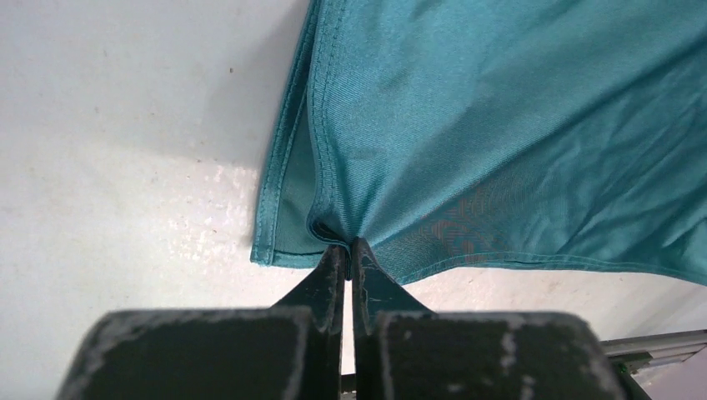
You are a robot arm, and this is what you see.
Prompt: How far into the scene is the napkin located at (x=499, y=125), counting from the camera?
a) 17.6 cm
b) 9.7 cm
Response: a) 17.6 cm

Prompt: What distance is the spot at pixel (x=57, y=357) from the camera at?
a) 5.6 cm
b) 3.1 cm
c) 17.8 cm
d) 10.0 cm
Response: c) 17.8 cm

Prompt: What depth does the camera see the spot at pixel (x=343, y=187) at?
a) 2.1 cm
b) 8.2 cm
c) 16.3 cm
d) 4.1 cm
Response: c) 16.3 cm

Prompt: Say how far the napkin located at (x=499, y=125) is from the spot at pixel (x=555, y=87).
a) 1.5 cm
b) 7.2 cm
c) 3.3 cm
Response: c) 3.3 cm

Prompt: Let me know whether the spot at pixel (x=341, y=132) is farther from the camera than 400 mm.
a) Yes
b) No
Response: b) No

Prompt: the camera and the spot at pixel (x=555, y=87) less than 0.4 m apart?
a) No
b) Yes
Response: b) Yes

